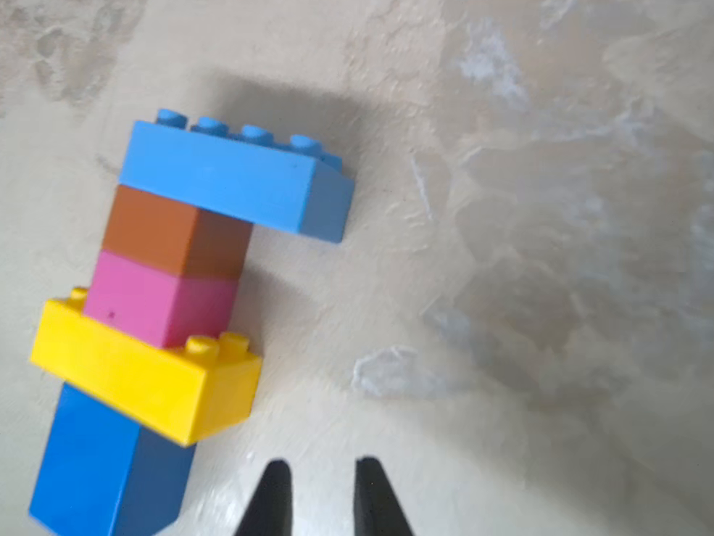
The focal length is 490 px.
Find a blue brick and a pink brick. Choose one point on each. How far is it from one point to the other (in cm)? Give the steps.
Blue brick: pixel (110, 484), depth ≈ 13.7 cm
Pink brick: pixel (164, 308), depth ≈ 13.9 cm
Gap in the image plane ≈ 4.8 cm
Depth gap = 13.9 - 13.7 = 0.2 cm
Distance = √(gap in the image plane² + depth gap²) = √(4.8² + 0.2²) = 4.8 cm
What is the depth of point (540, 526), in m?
0.125
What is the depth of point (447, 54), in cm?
15.1
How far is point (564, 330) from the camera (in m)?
0.129
